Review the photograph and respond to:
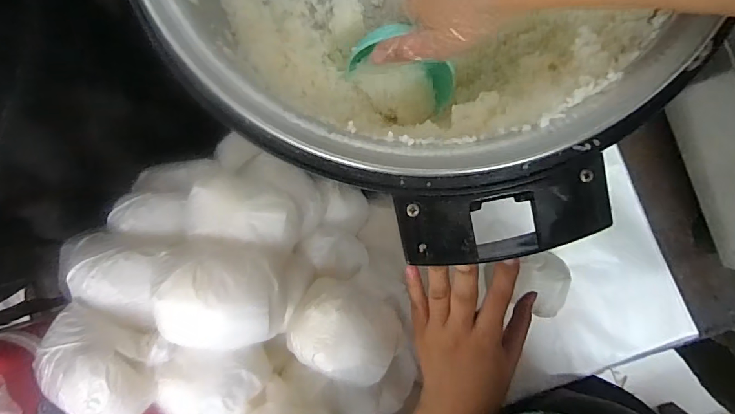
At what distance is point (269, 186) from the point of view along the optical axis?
33.3 cm

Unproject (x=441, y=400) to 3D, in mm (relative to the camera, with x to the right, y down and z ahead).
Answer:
(57, 150, 333)

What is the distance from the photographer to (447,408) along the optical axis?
33.0cm

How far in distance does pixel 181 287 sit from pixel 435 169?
0.574 ft

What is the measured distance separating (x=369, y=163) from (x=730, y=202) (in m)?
0.43

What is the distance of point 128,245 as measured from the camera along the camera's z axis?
318 mm

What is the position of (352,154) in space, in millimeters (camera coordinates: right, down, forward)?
(-8, -29, 239)

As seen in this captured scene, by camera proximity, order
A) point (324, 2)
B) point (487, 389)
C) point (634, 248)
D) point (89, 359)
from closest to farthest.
point (89, 359) < point (487, 389) < point (324, 2) < point (634, 248)

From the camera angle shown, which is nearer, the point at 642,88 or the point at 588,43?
the point at 642,88

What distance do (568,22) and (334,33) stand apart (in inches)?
8.52

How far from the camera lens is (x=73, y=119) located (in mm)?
360

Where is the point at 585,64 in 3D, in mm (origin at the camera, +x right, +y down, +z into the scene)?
(135, -88, 271)

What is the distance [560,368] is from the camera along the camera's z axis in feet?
1.75

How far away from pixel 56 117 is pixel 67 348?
18.6 centimetres

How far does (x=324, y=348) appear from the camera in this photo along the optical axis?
1.026 ft

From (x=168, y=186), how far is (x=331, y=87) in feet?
0.55

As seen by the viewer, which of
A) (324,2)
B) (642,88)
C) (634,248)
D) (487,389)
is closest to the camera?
(642,88)

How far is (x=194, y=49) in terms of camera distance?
0.23 m

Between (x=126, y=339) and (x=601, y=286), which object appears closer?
(x=126, y=339)

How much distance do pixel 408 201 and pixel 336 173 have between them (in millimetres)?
45

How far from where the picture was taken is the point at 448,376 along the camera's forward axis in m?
0.33

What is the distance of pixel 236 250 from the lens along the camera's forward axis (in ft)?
0.97

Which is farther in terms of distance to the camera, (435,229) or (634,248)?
(634,248)
